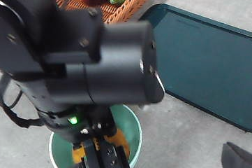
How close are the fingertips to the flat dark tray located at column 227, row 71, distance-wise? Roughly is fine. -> About 397 millimeters.
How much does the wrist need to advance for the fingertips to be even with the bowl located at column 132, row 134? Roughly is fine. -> About 242 millimeters.
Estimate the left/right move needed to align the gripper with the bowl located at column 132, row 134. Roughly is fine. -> Right 33 millimeters.
